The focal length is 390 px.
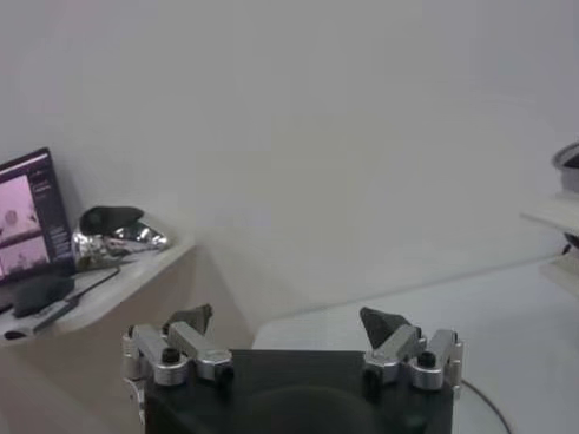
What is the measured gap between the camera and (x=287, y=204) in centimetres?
72.8

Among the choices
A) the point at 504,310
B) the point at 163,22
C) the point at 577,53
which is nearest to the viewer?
the point at 504,310

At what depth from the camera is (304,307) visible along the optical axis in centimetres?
76.4

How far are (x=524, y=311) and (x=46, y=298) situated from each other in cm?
65.0

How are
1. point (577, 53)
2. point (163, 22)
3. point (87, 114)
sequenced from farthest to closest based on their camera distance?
1. point (87, 114)
2. point (163, 22)
3. point (577, 53)

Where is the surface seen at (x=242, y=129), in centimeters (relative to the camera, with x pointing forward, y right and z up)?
(71.2, -8.8, 16.1)

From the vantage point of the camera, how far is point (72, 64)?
737 millimetres

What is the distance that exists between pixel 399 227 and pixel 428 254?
0.072 m

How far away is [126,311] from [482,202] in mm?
742

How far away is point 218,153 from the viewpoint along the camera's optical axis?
729mm

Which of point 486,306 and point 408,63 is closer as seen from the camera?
point 486,306

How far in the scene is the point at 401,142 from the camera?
2.209 ft

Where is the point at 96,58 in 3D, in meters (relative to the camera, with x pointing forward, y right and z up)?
(0.727, -0.372, 0.304)

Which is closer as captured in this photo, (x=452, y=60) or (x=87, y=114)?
(x=452, y=60)

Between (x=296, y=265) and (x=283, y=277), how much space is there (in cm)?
3.6

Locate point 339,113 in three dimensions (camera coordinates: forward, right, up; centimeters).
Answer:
(68.0, 8.5, 17.9)

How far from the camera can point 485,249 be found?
2.253 feet

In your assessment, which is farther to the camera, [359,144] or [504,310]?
[359,144]

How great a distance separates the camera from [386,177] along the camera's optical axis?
2.263 feet

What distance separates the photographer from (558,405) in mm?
384

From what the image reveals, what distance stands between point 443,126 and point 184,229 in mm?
513

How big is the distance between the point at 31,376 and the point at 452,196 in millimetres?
1036

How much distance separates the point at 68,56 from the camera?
73.4cm
